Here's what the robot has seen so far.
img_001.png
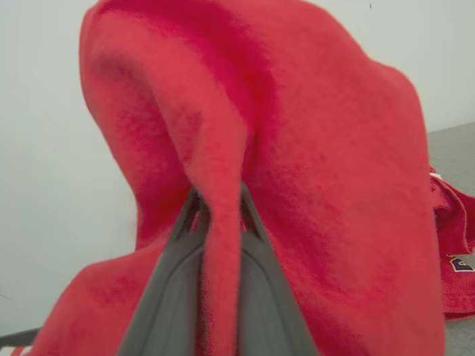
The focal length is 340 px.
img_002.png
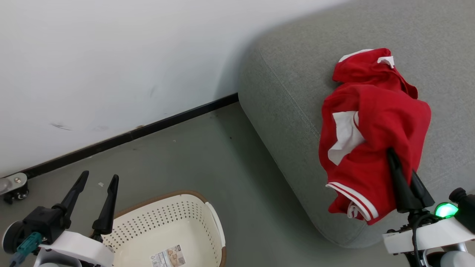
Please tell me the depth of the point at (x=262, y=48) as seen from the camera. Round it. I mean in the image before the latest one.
10 cm, roughly.
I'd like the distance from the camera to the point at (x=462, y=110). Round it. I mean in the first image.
The point at (x=462, y=110) sits about 71 cm away.
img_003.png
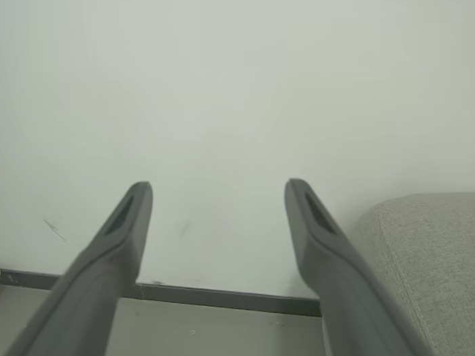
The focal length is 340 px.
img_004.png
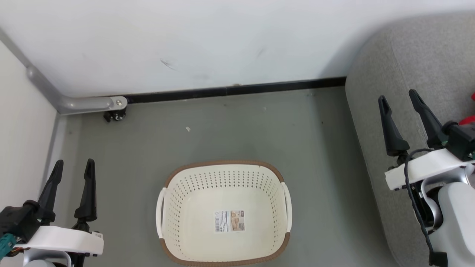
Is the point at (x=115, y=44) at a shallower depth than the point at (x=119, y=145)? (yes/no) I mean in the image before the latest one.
Yes
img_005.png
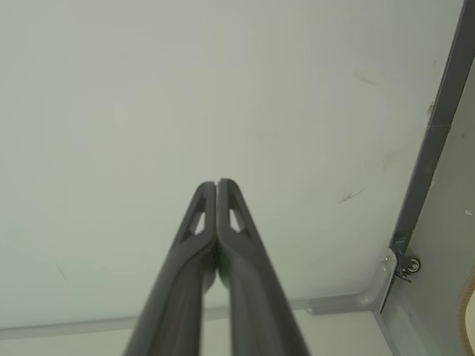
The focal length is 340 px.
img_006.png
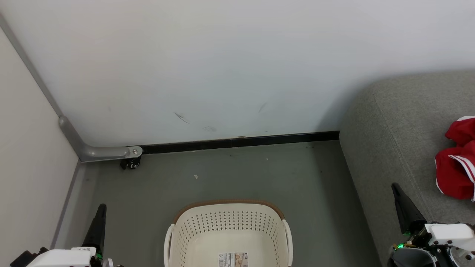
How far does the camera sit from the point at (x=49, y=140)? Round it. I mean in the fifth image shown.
Its depth is about 54 cm.
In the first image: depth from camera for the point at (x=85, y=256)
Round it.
67 cm.
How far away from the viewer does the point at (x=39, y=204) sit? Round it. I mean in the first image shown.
Estimated at 61 cm.
